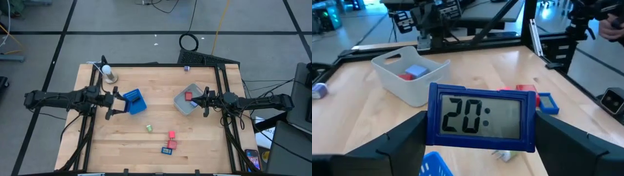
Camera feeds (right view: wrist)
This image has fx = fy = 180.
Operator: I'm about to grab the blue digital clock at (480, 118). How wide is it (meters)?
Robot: 0.031 meters
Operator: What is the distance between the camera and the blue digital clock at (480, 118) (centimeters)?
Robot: 9.8 centimeters
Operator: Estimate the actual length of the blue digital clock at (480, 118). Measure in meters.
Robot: 0.059 meters
